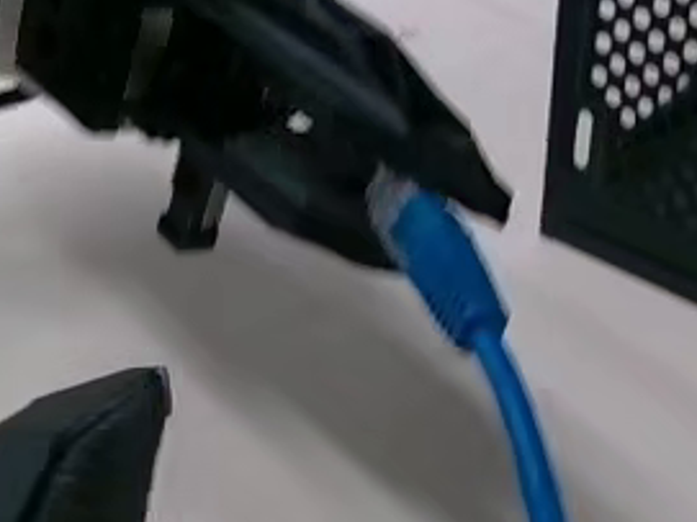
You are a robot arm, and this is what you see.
Question: What is the depth value of point (590, 482)?
Answer: 26.2cm

Question: Say the depth of point (312, 65).
Answer: 19.2cm

Question: Which one is more distant from the lens: point (531, 250) or point (243, 410)?
Answer: point (531, 250)

Question: Who is nearer to the camera, point (613, 96) or point (361, 78)?
Answer: point (361, 78)

